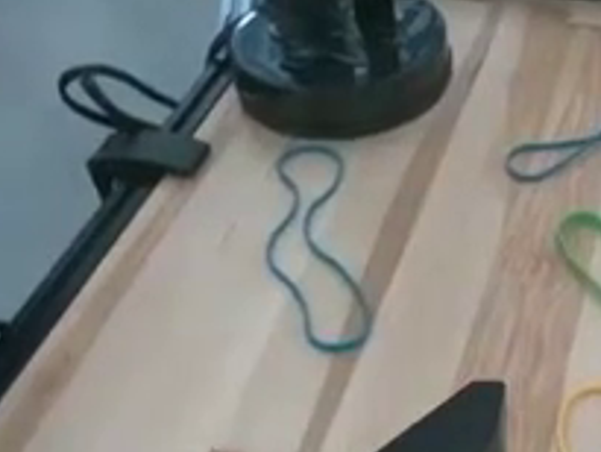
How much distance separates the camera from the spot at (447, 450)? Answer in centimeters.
8.4 cm
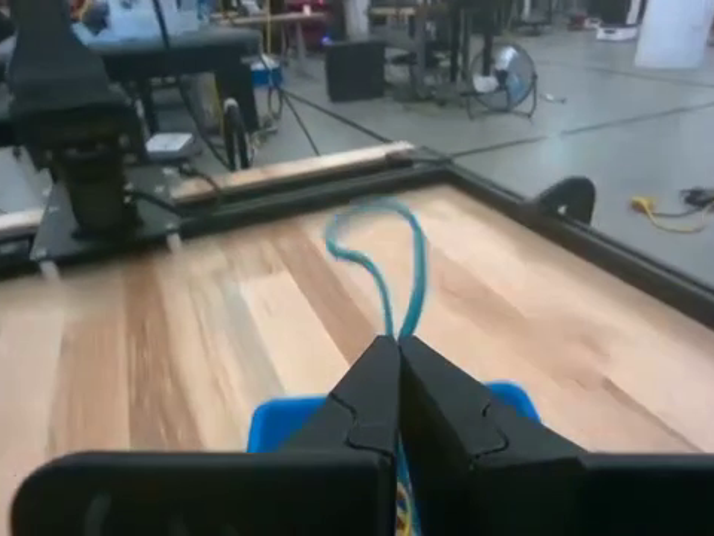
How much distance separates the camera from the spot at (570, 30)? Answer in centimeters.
478.4 cm
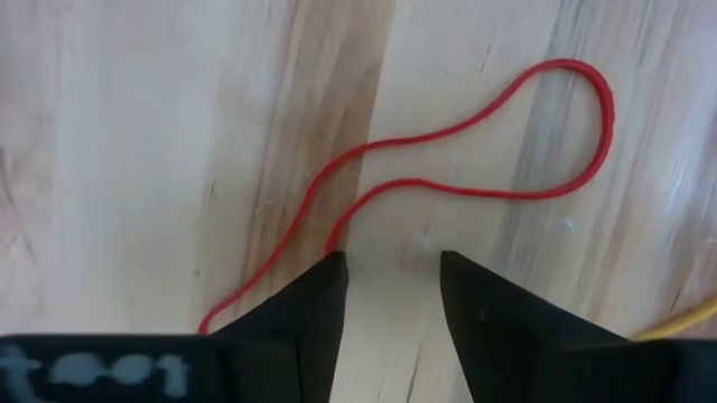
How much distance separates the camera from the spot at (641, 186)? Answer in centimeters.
10.4 cm
